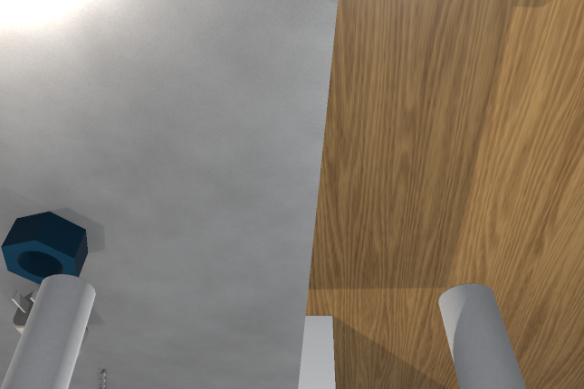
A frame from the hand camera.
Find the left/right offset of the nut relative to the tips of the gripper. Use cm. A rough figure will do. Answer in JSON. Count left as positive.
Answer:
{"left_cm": 12}
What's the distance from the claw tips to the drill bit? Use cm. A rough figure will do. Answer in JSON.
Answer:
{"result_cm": 35}
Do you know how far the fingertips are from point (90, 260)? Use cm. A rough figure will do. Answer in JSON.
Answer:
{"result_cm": 22}
